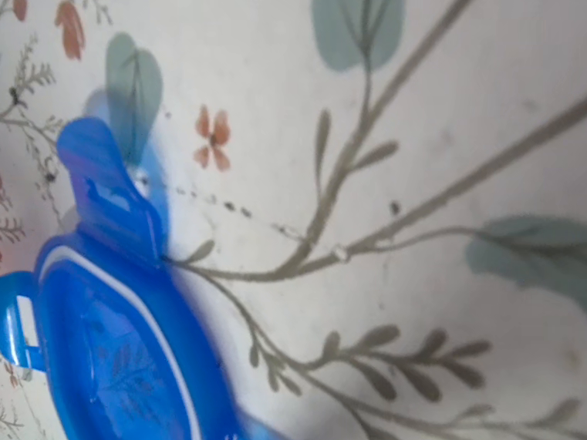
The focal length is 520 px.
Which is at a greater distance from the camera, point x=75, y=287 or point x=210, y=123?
point x=75, y=287

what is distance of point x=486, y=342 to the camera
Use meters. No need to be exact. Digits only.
0.07

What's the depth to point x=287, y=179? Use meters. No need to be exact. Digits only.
0.08

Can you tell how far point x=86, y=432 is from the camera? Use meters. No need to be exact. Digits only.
0.15

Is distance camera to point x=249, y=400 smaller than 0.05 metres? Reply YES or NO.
NO

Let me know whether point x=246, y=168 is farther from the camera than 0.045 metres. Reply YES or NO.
YES

